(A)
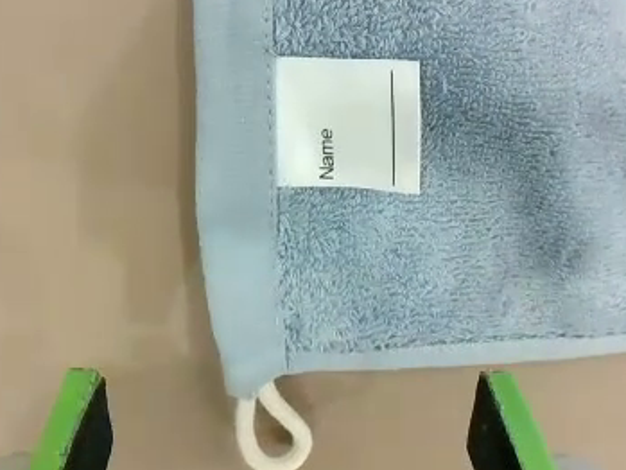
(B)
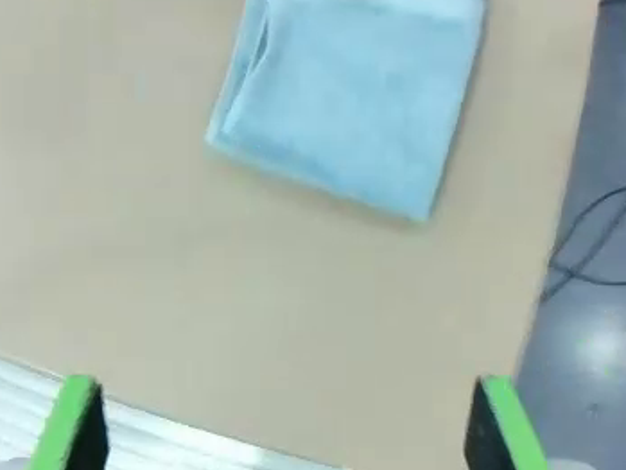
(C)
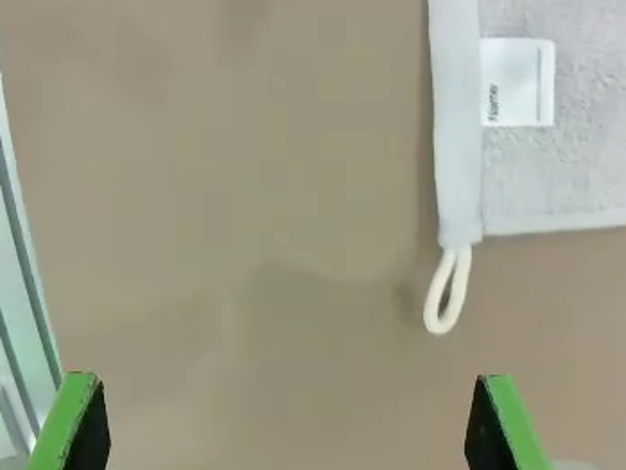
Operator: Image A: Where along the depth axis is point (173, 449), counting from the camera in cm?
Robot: 17.7cm
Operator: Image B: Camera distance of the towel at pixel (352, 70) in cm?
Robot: 45.7cm
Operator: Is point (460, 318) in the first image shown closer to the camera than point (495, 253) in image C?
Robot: yes
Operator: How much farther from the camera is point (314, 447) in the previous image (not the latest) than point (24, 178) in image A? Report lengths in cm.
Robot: 37.4cm
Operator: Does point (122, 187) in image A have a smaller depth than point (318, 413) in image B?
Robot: yes
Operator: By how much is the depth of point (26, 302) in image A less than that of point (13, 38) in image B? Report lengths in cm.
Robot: 38.2cm
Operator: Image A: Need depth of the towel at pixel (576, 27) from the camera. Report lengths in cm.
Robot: 14.9cm
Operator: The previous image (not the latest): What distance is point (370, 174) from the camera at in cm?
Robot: 46.1cm
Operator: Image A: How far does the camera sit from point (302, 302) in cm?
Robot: 16.4cm
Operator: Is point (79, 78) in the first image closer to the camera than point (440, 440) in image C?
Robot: yes
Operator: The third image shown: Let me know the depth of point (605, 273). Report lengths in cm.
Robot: 24.3cm
